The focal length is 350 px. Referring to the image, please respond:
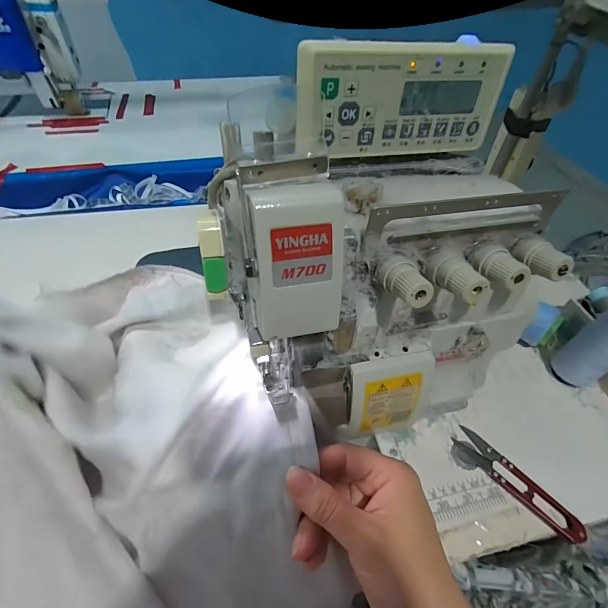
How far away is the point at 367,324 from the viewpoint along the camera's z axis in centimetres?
23.6

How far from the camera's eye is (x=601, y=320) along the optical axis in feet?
1.124

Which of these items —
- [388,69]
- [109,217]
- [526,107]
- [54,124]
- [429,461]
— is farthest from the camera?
[54,124]

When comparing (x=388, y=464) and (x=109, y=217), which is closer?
(x=388, y=464)

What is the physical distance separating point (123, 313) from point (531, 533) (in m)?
0.385

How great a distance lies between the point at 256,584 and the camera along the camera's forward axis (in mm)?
235

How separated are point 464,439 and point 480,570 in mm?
478

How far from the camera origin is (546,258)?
21.8 centimetres

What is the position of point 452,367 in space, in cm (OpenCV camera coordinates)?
(14.0, 6.0, 32.9)

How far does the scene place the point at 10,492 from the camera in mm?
208

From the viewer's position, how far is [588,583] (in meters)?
0.593

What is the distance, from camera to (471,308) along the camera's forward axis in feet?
0.899

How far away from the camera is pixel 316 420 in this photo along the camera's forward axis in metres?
0.279

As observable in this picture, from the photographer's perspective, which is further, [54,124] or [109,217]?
[54,124]

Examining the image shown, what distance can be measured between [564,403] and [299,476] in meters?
0.331

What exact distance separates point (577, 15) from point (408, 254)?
1.369 ft

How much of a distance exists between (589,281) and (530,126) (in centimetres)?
119.6

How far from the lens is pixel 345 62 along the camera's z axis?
216 mm

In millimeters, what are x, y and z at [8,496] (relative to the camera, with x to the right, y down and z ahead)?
(-176, 115, 208)

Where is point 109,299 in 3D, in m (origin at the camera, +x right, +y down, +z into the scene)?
(-0.180, -0.004, 0.322)

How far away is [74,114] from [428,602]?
44.34 inches

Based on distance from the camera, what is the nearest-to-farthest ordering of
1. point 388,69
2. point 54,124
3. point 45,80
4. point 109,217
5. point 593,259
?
point 388,69 < point 109,217 < point 45,80 < point 54,124 < point 593,259
